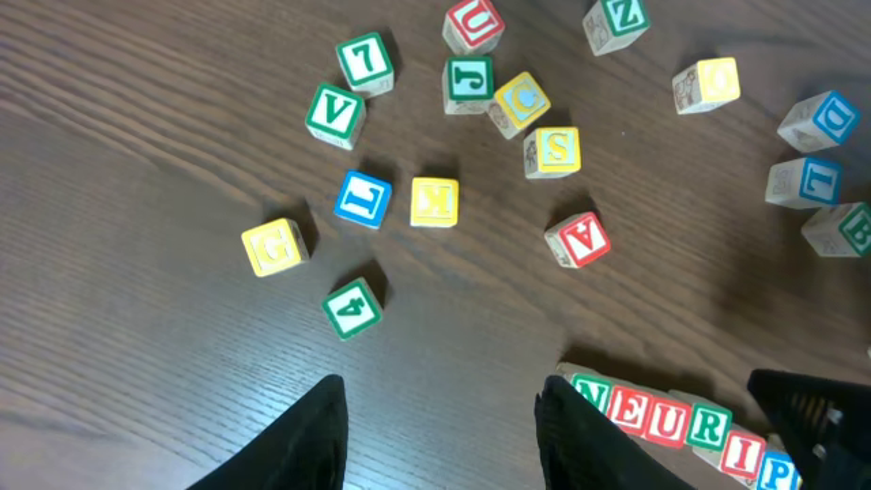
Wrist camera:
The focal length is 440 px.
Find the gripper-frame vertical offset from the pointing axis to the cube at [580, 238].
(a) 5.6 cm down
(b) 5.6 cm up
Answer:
a
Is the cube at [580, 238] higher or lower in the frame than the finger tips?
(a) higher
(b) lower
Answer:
a
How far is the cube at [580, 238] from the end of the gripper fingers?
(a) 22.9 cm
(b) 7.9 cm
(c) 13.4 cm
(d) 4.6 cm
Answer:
a
